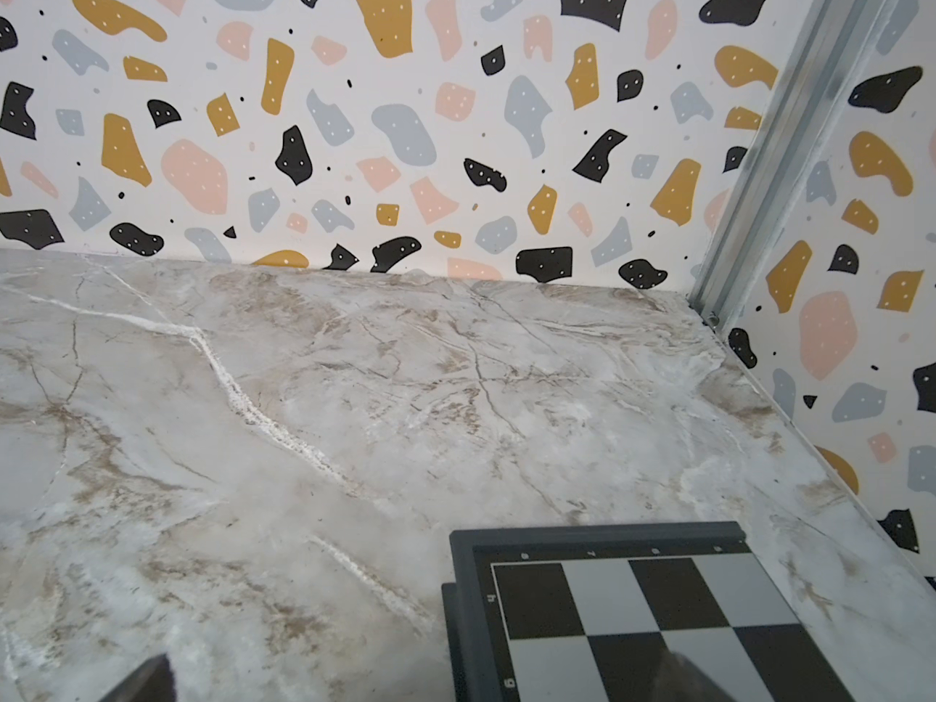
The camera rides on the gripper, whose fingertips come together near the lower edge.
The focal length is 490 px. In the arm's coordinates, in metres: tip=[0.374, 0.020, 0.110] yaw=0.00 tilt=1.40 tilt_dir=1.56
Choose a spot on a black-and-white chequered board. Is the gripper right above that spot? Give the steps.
Black-and-white chequered board: pixel (672, 613)
Going straight down, the gripper lands: below the picture
Gap right in the picture ≈ 0.094 m
Gap up in the picture ≈ 0.054 m
Picture right, in the arm's axes = (cos(yaw), sin(yaw)) = (cos(0.00), sin(0.00)) = (1.000, 0.000)
Picture up, in the arm's axes = (-sin(yaw), cos(yaw)) = (0.000, 1.000)
Move = gap right × picture right + gap up × picture up = 0.094 × (1.000, 0.000) + 0.054 × (0.000, 1.000) = (0.094, 0.054) m
Goal = tip + move = (0.374, 0.020) + (0.094, 0.054) = (0.468, 0.074) m
Distance to move = √(0.094² + 0.054²) = 0.108 m
Lined up (within 0.02 m)? 0.108 ≥ 0.02, so no
